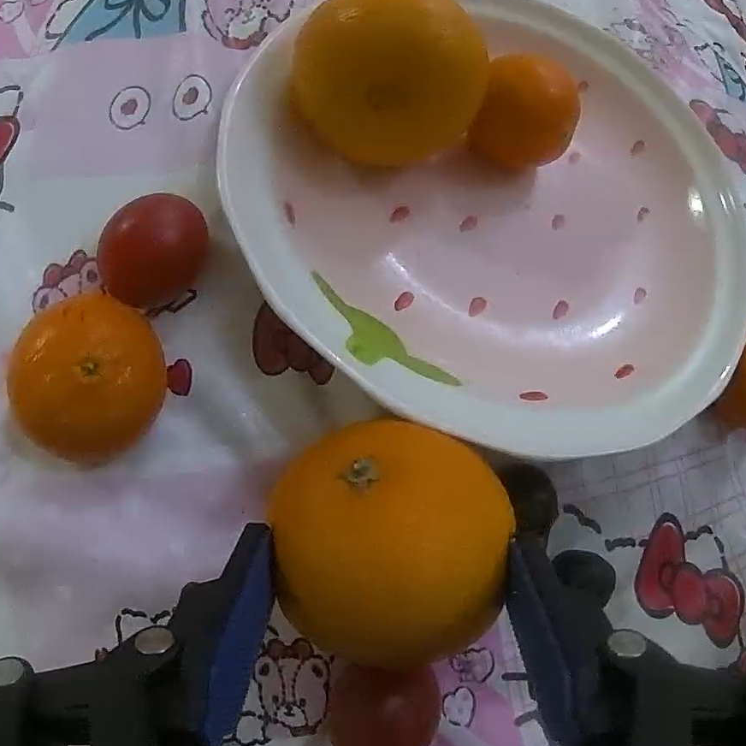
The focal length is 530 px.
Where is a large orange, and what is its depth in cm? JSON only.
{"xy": [393, 524], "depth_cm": 10.2}
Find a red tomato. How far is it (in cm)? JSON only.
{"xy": [155, 243], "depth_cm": 12.4}
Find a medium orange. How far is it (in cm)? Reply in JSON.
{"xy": [88, 370], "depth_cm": 10.8}
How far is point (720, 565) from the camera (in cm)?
16.6
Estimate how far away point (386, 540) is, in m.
0.101
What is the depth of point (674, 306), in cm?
17.7
